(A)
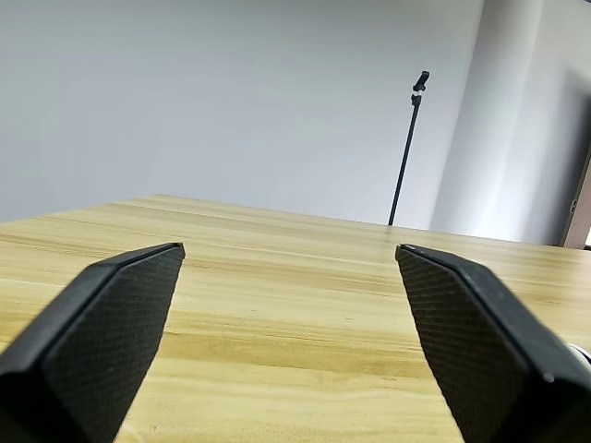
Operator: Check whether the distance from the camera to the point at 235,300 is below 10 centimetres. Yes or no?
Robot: no
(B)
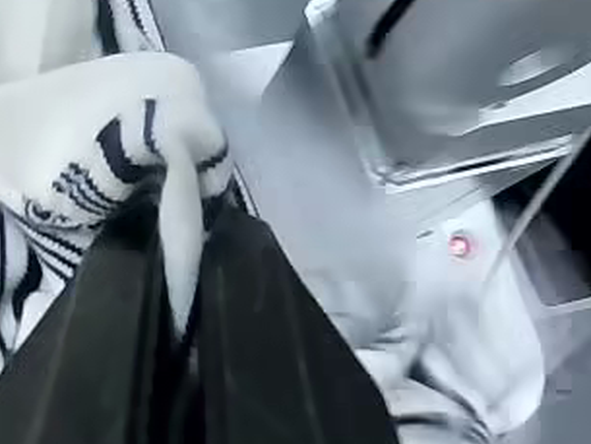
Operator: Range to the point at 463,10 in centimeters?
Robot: 17.2 centimetres
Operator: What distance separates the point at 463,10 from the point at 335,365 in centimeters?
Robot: 13.8 centimetres
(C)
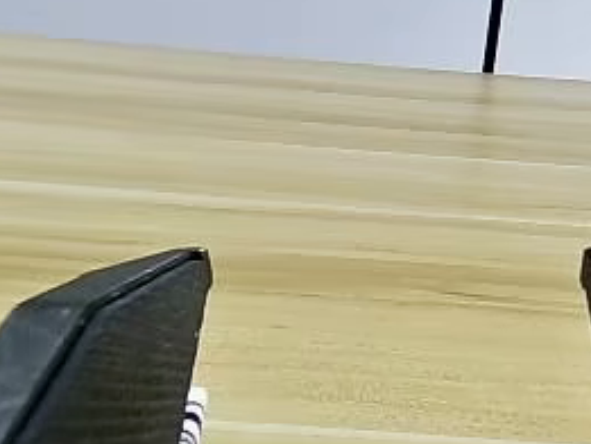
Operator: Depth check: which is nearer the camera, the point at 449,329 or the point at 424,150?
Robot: the point at 449,329
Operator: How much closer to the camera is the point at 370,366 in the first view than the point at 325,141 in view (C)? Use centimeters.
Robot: 29.1 centimetres
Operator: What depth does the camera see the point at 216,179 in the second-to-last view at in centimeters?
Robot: 7.3 centimetres
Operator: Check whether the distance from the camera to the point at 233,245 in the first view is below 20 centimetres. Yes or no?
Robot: no
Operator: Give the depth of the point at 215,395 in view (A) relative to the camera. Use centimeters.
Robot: 15.9 centimetres
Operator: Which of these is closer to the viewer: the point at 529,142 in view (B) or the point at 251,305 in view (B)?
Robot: the point at 251,305 in view (B)
